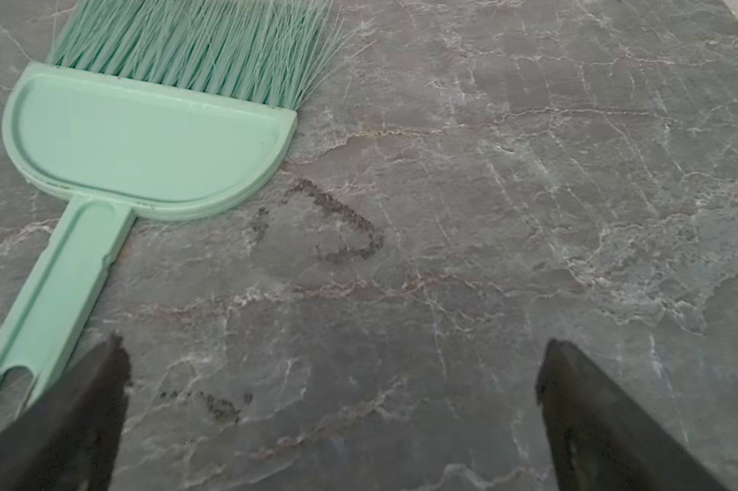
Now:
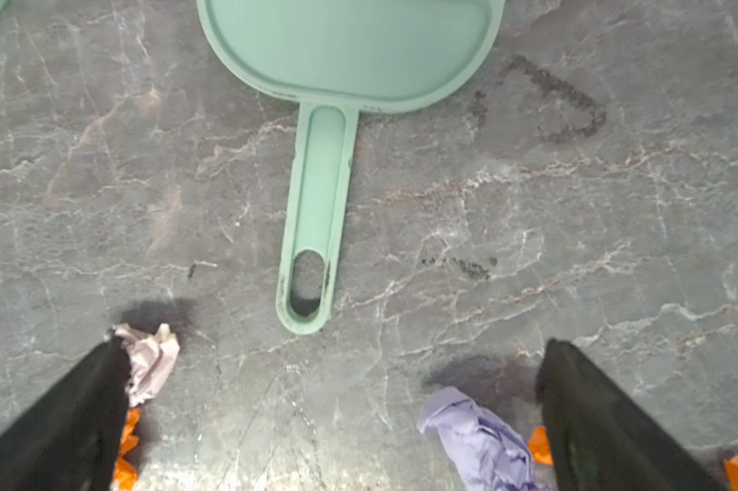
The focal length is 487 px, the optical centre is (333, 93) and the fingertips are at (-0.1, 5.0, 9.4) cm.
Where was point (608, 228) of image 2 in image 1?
[382, 360]
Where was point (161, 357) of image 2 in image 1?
out of view
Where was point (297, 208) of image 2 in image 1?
[23, 312]
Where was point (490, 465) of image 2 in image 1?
out of view
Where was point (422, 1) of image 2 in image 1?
[217, 120]
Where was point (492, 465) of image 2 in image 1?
out of view
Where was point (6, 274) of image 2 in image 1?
out of view
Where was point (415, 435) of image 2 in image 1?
out of view
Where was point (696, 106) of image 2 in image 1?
[468, 236]
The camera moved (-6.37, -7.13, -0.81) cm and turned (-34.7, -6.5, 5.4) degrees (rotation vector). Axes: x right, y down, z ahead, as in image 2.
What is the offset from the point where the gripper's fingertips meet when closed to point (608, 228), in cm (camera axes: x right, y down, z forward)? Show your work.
In image 1: (382, 360)
Lens distortion: small
Corrected for the turn = (382, 360) rotated by (34.7, 6.5, -5.4) degrees = (440, 36)
Disparity in y = 36 - 228 = -192 px
Pixels from centre = 36 - 93 = -57 px
Depth = (focal length * move down - pixels from centre * move ahead) / disparity = (487 * (-7.13) - (-57) * (-0.81)) / (-192) = (-3472.31 - 46.17) / (-192) = -3518.48 / (-192) = 18.3 cm
Right of the camera ~ 10.3 cm
Down from the camera ~ 4.7 cm
From the fingertips = (right, down, depth) - fingertips = (10.3, 4.7, 18.3) - (-0.1, 5.0, 9.4) = (10.4, -0.3, 8.9) cm
Between the fingers? no
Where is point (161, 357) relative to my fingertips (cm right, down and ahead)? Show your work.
In image 1: out of view, so can't triangulate
Estimated depth ~ 18.2 cm
Right of the camera ~ -6.4 cm
Down from the camera ~ 9.3 cm
From the fingertips = (right, down, depth) - fingertips = (-6.4, 9.3, 18.2) - (-0.1, 5.0, 9.4) = (-6.3, 4.3, 8.8) cm
Between the fingers? no
